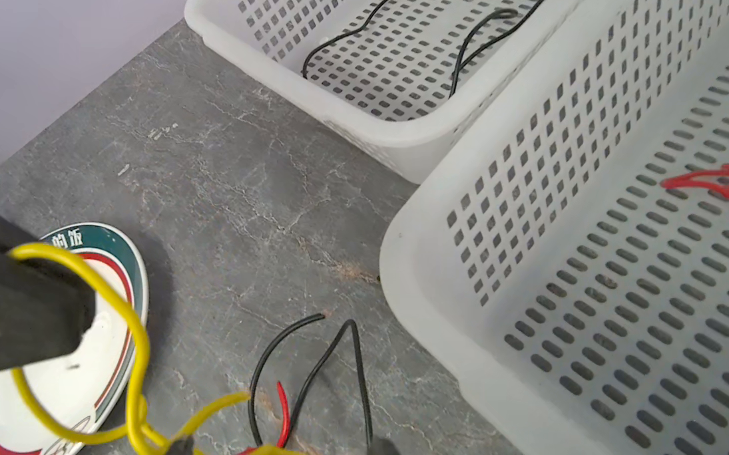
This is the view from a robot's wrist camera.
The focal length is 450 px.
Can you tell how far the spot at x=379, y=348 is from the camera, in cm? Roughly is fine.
29 cm.
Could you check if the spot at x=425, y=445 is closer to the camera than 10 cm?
No.
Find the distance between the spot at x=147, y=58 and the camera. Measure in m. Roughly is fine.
0.51 m.
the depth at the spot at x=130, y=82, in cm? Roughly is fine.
50 cm.
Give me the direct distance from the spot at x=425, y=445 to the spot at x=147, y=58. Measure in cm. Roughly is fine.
50 cm.
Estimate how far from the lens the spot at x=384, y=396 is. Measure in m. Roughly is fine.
0.28 m.
